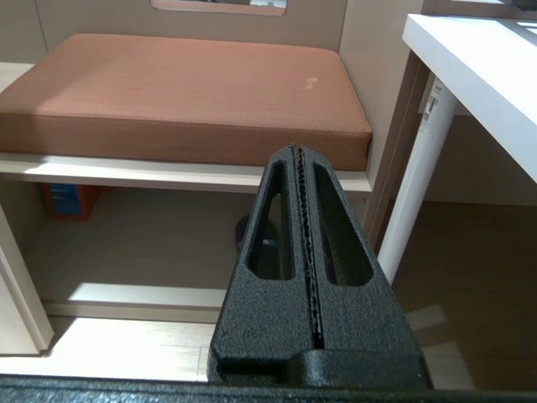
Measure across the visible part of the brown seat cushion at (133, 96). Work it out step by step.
Physical size ≈ 67.3 cm
Edge pixels: (4, 90), (361, 109)
Size in the image = √((361 − 4)² + (109 − 90)²) = 358 px
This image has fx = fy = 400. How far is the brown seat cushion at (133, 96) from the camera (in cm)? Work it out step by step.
Distance = focal length × physical size / size in the image = 400 × 67.3 / 358 = 75.2 cm
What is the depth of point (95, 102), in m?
0.723
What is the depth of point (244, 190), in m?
0.722
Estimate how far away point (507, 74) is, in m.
0.374
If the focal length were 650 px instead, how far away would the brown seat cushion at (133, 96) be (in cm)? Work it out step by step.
Distance = focal length × physical size / size in the image = 650 × 67.3 / 358 = 122.2 cm
